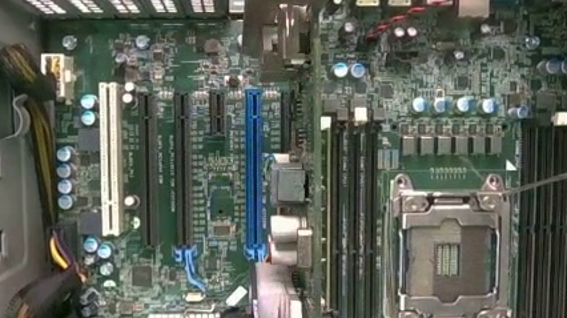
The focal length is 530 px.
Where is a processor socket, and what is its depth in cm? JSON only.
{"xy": [445, 253], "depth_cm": 30.9}
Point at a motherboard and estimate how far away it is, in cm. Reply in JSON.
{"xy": [439, 117], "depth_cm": 30.6}
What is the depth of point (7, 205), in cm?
25.7
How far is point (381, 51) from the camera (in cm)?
30.4
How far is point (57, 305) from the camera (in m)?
0.256
